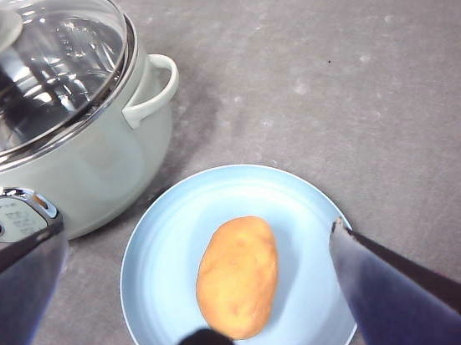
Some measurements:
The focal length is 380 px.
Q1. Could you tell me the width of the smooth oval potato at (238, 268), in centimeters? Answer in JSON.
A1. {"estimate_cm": 6.0}

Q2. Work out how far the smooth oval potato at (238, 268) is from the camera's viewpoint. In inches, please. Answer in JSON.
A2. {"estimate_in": 10.9}

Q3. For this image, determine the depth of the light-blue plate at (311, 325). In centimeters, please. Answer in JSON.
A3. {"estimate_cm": 29.6}

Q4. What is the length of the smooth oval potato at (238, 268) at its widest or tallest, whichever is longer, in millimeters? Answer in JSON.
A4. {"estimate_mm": 88}

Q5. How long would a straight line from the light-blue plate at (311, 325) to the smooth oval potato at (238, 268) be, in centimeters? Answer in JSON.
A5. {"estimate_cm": 8.0}

